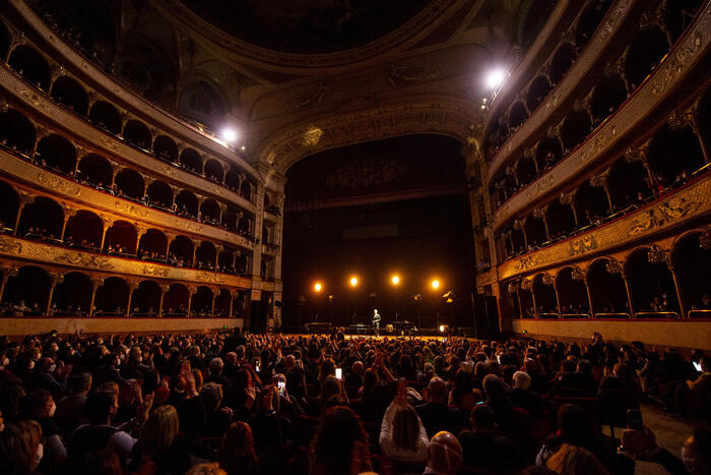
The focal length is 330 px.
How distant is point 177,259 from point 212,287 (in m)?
3.03

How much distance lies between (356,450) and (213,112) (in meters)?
28.8

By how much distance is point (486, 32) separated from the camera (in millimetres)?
19672

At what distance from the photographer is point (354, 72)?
962 inches

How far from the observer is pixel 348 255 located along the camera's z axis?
1138 inches

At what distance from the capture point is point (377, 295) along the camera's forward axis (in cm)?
2728

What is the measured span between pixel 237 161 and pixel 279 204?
6080 mm

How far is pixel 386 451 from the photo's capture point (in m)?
2.77

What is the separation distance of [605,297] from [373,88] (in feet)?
66.1

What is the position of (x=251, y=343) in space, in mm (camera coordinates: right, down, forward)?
(-3097, 3142, 9734)

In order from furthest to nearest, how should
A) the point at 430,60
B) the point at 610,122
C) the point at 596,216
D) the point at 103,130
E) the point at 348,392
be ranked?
the point at 430,60 > the point at 103,130 > the point at 596,216 > the point at 610,122 > the point at 348,392

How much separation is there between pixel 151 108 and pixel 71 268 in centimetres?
1012

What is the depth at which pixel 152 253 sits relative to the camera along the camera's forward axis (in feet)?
68.5

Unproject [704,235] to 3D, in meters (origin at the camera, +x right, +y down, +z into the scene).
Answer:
(8.54, -0.05, 8.01)

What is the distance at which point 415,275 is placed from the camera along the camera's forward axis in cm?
2642

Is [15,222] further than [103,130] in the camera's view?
No

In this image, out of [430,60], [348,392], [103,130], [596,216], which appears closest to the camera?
[348,392]

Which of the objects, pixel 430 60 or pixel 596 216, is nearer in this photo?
pixel 596 216

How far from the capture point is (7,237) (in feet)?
42.5

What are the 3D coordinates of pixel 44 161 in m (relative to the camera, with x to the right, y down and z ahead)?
(-14.03, -3.43, 14.75)

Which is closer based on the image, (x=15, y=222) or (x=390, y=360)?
(x=390, y=360)

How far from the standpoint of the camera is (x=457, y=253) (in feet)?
83.7

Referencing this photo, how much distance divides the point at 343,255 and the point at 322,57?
1580 cm
